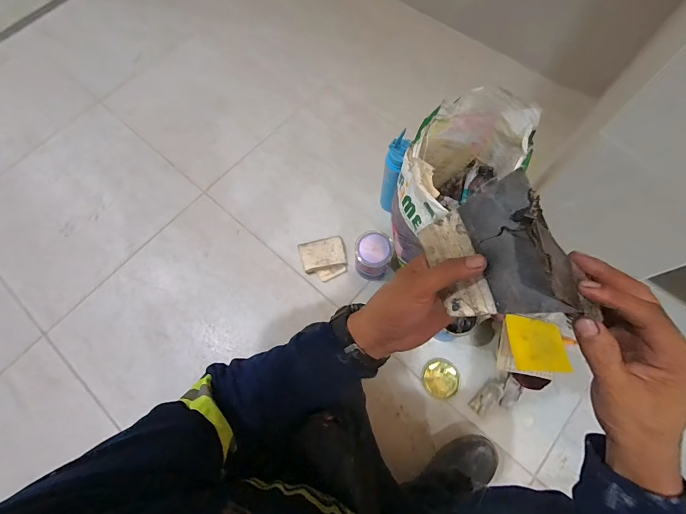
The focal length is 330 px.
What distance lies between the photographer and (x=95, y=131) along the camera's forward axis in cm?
118.9

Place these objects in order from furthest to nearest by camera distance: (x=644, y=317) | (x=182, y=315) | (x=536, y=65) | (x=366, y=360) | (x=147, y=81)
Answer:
(x=147, y=81) > (x=536, y=65) > (x=182, y=315) > (x=366, y=360) > (x=644, y=317)

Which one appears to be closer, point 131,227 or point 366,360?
point 366,360

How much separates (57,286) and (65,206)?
10.61 inches

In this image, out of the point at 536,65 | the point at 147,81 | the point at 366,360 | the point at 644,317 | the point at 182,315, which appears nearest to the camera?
the point at 644,317

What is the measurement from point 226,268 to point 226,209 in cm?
20.6

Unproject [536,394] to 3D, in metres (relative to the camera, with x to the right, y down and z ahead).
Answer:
(0.473, 0.335, 0.808)

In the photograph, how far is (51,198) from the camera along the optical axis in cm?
105.3

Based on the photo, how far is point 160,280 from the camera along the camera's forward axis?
0.991 meters

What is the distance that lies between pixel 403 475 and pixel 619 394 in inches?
28.31

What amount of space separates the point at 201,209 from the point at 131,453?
903 mm

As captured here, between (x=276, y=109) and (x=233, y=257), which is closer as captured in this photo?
(x=233, y=257)

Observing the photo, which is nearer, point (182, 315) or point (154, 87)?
point (182, 315)

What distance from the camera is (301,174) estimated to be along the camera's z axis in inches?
43.87

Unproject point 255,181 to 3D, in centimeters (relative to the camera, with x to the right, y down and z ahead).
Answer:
(-29.6, -25.7, 111.8)

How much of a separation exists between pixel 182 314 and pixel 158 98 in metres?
0.864

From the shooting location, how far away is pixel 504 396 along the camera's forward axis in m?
0.852

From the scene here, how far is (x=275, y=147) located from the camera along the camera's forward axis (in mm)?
1159

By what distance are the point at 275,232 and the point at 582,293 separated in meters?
0.876

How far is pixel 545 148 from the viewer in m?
1.129

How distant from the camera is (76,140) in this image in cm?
118.2

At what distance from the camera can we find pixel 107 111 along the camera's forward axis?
4.070 ft

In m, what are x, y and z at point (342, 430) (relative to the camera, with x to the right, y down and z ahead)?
(-0.001, 0.215, 0.408)
